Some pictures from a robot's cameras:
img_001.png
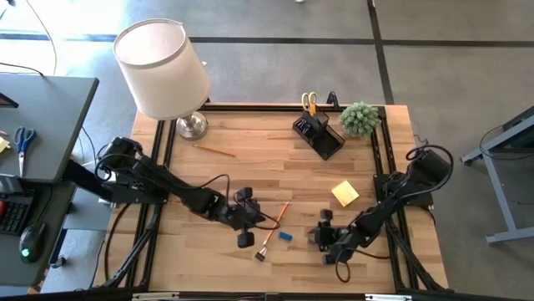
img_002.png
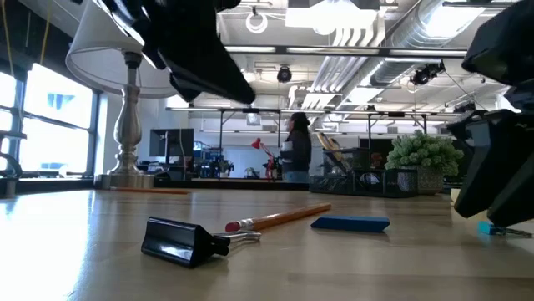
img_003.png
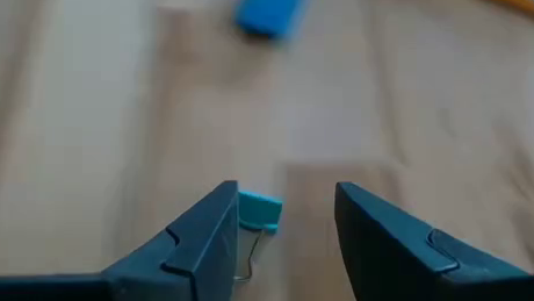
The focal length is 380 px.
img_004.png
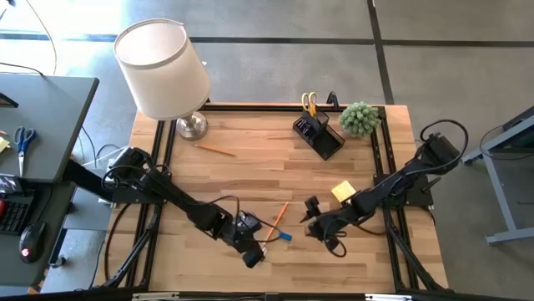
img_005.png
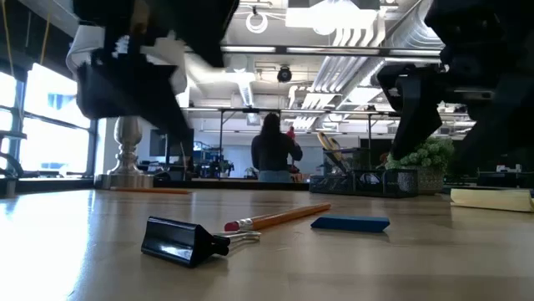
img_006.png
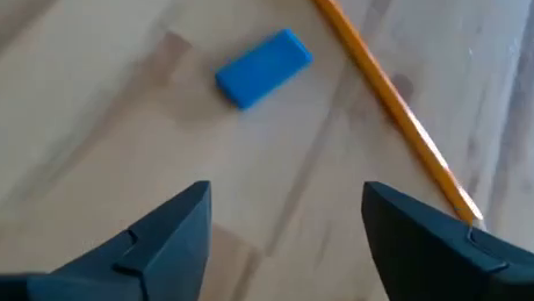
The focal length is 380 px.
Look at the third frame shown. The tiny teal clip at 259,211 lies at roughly 11 cm from the camera.
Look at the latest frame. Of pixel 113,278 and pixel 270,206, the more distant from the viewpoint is pixel 270,206.
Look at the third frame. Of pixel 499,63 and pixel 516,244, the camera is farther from pixel 499,63.
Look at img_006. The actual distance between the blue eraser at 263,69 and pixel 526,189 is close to 15 cm.
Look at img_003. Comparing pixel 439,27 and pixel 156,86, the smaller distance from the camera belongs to pixel 156,86.
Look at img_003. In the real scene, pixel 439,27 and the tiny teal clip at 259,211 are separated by 10 cm, point to point.
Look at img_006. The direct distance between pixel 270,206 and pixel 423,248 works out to 8 cm.
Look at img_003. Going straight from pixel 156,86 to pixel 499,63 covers 13 cm.
